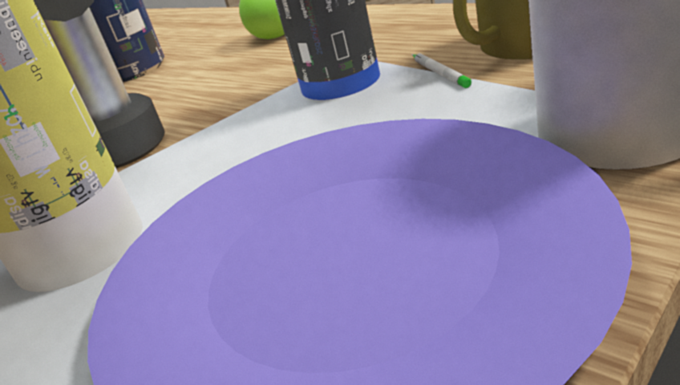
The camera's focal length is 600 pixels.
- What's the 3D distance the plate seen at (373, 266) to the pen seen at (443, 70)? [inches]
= 8.6
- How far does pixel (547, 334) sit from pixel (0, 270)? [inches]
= 12.2
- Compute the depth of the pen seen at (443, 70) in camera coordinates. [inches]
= 17.2
